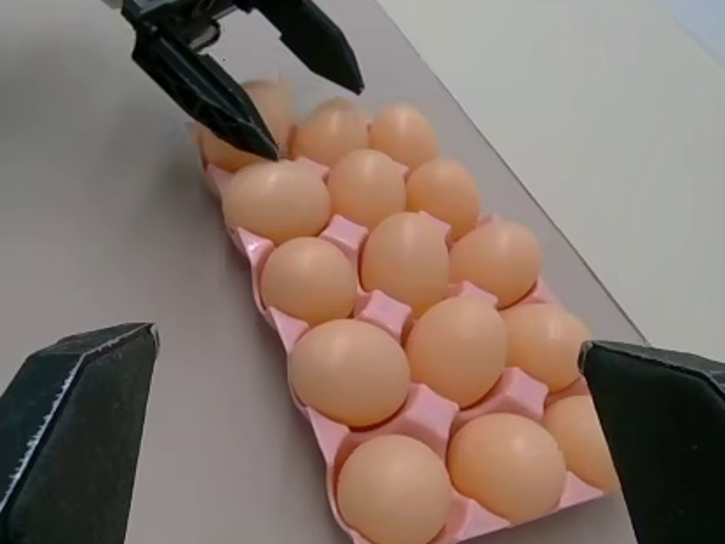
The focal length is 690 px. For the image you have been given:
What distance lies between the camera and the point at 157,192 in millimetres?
338

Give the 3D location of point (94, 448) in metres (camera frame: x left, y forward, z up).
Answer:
(0.029, 0.073, -0.019)

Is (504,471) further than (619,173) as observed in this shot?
No

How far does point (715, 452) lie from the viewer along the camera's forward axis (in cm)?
7.2

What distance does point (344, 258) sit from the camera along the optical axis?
0.918 ft

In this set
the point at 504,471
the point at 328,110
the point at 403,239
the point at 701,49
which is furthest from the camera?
the point at 701,49

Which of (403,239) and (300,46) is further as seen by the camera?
(300,46)

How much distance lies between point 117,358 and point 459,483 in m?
0.182

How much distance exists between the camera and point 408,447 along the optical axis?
23.1 cm

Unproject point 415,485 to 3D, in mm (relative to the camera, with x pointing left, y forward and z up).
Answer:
(-17, 220, -69)

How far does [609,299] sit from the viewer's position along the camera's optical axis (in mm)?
392

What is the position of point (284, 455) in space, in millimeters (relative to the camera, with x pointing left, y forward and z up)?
(29, 257, -70)

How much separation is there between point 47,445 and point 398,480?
17.1 cm

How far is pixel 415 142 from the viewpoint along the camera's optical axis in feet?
1.207

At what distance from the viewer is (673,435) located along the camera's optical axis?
0.080 m

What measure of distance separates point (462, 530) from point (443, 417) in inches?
1.65

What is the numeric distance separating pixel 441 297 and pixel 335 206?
0.215ft

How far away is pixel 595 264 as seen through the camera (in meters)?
0.411

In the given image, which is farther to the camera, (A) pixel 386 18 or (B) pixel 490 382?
(A) pixel 386 18

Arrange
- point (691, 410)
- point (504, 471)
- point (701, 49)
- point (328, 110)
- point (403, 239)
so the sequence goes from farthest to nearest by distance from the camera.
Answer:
point (701, 49) → point (328, 110) → point (403, 239) → point (504, 471) → point (691, 410)

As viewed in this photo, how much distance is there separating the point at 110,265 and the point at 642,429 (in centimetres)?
25.5

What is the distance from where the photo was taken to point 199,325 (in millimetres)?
290

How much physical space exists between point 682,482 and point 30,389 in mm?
71
